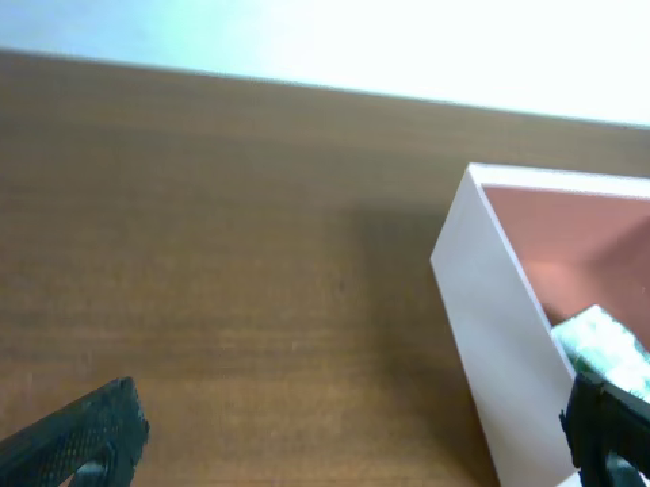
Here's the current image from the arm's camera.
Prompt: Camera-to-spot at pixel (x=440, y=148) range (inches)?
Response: Approx. 19.7 inches.

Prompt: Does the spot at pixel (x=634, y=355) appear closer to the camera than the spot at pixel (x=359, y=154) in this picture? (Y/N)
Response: Y.

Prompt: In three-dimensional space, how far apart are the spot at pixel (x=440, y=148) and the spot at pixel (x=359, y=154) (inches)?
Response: Approx. 4.1 inches.

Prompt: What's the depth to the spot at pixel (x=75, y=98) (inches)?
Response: Approx. 19.1 inches.

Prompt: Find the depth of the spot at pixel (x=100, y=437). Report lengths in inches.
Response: Approx. 3.3 inches.

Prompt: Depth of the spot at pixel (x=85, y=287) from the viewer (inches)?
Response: Approx. 12.0 inches.

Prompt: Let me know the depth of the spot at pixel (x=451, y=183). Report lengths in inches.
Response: Approx. 17.7 inches.

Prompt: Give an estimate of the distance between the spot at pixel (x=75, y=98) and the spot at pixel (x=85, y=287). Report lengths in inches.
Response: Approx. 10.9 inches.

